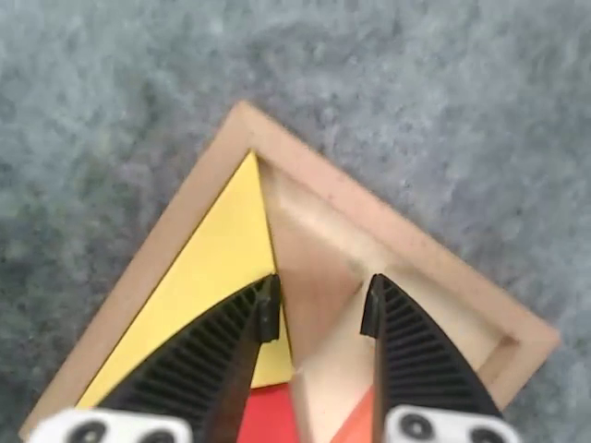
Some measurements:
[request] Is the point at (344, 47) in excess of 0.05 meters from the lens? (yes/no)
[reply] Yes.
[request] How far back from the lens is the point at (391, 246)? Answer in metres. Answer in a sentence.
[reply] From where the picture was taken, the point at (391, 246) is about 0.127 meters away.
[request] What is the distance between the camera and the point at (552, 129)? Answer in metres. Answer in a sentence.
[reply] The depth of the point at (552, 129) is 0.130 meters.
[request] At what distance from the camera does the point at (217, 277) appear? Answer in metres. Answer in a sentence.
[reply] The range from the camera to the point at (217, 277) is 0.126 meters.
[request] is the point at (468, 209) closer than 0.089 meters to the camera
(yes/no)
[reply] No.
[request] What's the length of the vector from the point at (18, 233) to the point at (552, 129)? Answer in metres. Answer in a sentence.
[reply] Measured in 3D, the distance from the point at (18, 233) to the point at (552, 129) is 0.166 meters.
